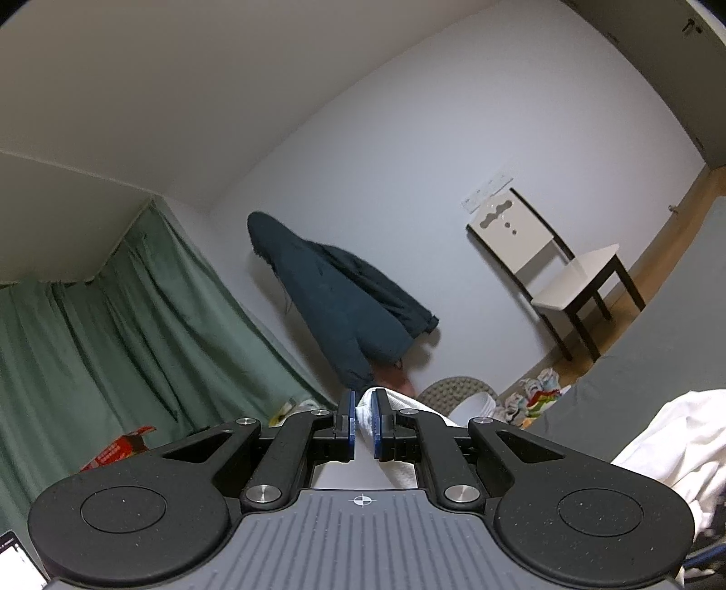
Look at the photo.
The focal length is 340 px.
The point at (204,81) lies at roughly 1.04 m from the camera.
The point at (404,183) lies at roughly 1.68 m from the camera.
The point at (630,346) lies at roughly 0.56 m from the camera.
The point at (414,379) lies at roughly 1.79 m from the camera.
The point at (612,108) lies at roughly 1.41 m from the camera.
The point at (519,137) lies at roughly 1.56 m from the camera.
